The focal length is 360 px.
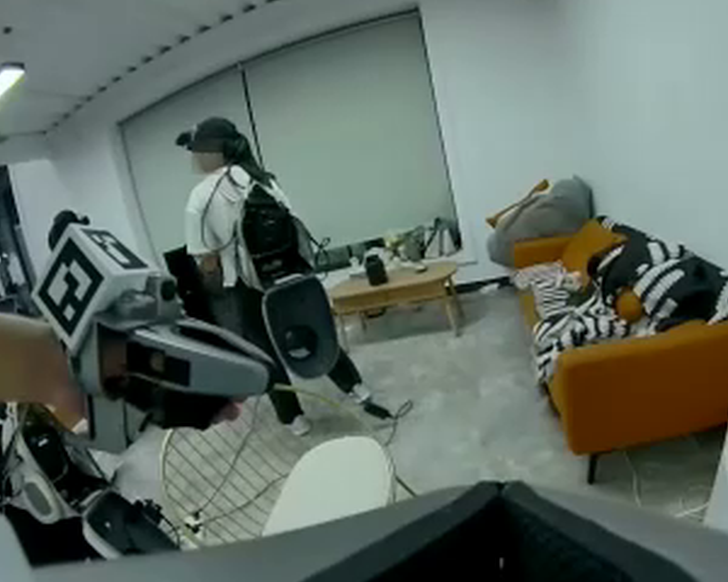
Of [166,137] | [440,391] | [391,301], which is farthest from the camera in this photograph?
[166,137]

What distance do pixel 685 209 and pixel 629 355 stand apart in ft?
2.593

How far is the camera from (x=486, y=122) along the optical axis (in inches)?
116.01

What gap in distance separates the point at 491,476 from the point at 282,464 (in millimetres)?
1061

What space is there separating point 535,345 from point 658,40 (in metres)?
1.438

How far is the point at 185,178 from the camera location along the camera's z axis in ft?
14.168

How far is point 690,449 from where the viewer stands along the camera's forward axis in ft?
3.071

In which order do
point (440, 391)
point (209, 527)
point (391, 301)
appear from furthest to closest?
point (391, 301), point (440, 391), point (209, 527)

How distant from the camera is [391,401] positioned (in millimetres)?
2061

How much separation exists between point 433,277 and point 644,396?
181.1 cm

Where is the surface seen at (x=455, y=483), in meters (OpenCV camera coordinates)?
(0.317, 0.757, 1.309)

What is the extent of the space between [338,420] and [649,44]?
2431 mm

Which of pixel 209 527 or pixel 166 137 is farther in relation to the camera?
pixel 166 137

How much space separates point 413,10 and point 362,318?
290.2 cm

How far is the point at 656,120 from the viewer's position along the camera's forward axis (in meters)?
1.210

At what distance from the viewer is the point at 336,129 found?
361.3cm

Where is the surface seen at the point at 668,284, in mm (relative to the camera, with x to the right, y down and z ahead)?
(1025, -34, 974)

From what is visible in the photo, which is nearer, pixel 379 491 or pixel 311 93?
pixel 379 491

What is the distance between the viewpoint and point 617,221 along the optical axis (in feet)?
6.188

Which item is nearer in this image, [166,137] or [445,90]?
[445,90]

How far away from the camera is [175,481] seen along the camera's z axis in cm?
189.7

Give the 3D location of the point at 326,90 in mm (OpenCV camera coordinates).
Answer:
(-451, -1941, 3537)

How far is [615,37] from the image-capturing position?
1417 millimetres
